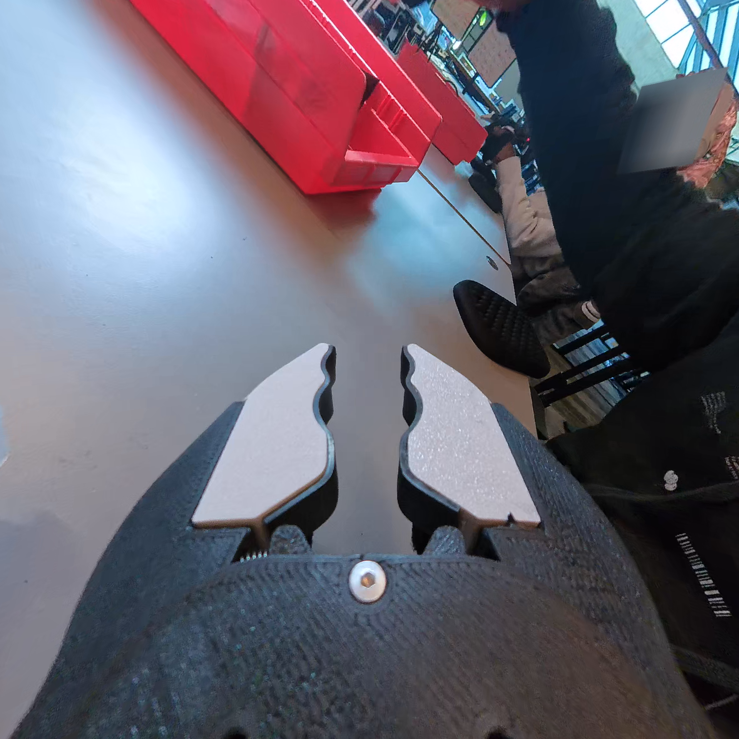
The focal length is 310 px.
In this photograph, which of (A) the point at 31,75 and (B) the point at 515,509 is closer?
(B) the point at 515,509

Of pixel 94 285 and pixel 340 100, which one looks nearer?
pixel 94 285

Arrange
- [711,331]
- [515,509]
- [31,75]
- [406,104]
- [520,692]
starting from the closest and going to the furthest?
[520,692] → [515,509] → [31,75] → [711,331] → [406,104]

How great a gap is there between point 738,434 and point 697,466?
0.123ft

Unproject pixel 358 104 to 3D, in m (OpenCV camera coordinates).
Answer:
(-0.008, -0.194, 0.227)

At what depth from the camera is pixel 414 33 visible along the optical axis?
4.731 metres

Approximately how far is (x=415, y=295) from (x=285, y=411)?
0.274 m

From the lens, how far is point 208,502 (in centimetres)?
6.5

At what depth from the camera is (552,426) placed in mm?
2003

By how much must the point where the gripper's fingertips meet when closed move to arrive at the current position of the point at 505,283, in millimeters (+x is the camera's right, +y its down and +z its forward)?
(258, -154, 441)

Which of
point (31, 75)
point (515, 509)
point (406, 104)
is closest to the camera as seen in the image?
point (515, 509)

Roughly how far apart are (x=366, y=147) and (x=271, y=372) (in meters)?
0.386

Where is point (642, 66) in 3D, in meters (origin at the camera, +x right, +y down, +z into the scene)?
(3.771, -4.191, 4.282)

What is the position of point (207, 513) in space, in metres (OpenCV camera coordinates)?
(-0.033, 0.029, 0.064)

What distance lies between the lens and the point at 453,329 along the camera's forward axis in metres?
0.351

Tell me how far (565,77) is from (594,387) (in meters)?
3.545

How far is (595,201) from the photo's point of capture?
1.168 ft

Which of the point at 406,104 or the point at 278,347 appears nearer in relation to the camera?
the point at 278,347

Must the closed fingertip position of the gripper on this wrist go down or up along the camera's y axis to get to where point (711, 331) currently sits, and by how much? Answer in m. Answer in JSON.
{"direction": "up", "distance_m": 0.029}

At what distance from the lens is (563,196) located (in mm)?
377

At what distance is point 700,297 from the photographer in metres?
0.312

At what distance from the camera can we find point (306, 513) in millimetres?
70

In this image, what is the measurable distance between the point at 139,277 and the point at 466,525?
184 mm

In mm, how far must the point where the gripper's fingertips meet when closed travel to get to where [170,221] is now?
150

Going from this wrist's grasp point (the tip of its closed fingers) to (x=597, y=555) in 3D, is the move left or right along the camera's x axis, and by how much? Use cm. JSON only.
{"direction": "right", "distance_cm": 4.3}

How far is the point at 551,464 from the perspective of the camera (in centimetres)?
7.5

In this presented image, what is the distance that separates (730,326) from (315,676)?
1.469 ft
